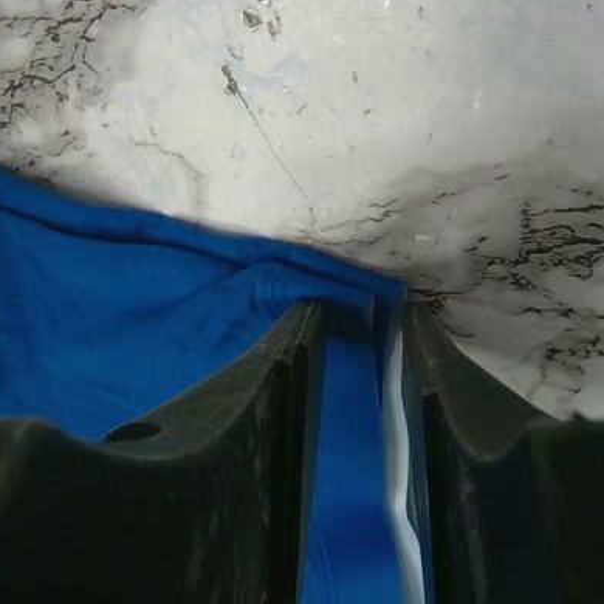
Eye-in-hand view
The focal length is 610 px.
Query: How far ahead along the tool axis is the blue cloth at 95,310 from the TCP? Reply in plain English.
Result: Roughly 0.025 m ahead of the tips.
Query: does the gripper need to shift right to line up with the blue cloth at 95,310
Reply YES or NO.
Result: NO
